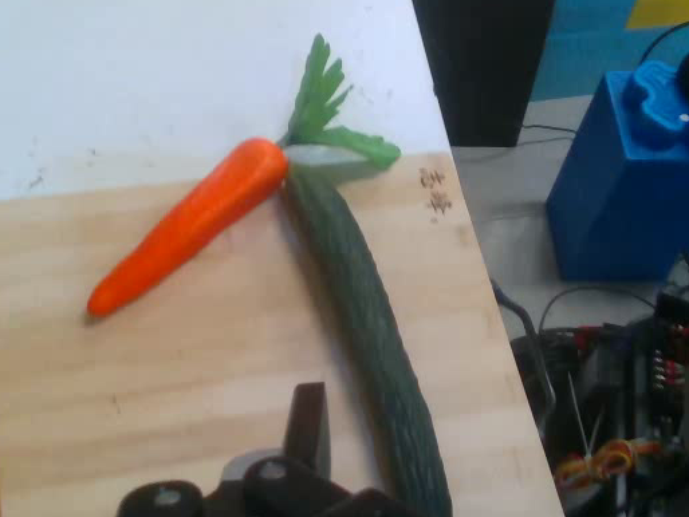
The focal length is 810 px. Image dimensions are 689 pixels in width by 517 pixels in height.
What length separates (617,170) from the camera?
104.3 cm

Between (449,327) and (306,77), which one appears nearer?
(449,327)

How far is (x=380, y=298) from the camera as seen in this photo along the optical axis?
1.744ft

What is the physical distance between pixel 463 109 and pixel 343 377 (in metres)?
0.87

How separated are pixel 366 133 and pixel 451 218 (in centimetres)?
10.9

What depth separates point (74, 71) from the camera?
687mm

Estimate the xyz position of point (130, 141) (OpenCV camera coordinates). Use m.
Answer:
(-0.170, -0.094, 0.651)

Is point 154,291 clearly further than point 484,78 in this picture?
No

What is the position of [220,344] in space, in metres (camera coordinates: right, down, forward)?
(-0.083, 0.058, 0.547)

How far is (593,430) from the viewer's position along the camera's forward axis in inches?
33.05

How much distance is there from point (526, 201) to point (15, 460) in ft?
3.25

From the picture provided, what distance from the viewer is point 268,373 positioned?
53.9 centimetres

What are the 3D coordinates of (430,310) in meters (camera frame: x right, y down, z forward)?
(0.061, 0.037, 0.570)

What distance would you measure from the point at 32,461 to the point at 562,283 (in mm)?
919

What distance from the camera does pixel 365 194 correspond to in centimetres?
62.0

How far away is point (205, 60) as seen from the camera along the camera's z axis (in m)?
0.70

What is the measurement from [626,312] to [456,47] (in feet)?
1.56

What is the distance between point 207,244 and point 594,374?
484 mm

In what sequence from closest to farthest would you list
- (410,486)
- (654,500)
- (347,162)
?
1. (410,486)
2. (347,162)
3. (654,500)

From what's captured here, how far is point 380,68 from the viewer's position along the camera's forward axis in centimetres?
70.6

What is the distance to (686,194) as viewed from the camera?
1.06 m

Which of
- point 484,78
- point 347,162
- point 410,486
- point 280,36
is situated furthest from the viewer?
point 484,78

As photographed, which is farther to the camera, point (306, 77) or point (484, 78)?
point (484, 78)
